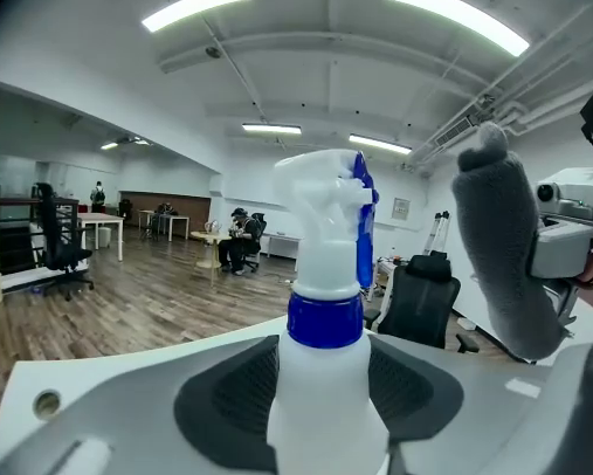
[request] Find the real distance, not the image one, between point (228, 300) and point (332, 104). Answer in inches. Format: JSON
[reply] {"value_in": 140.5}
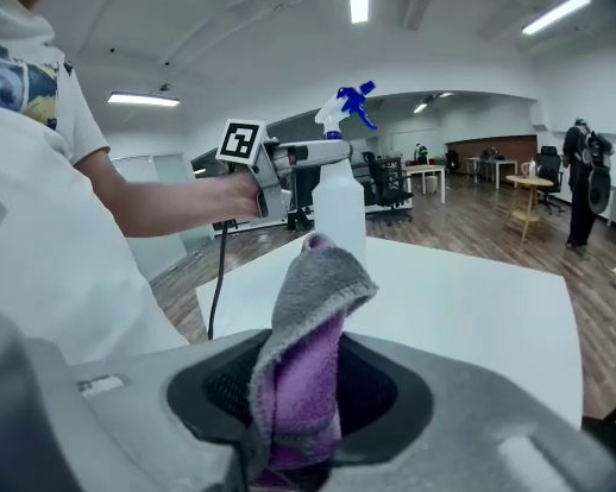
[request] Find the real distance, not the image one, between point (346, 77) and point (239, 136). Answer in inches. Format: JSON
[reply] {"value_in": 138.4}
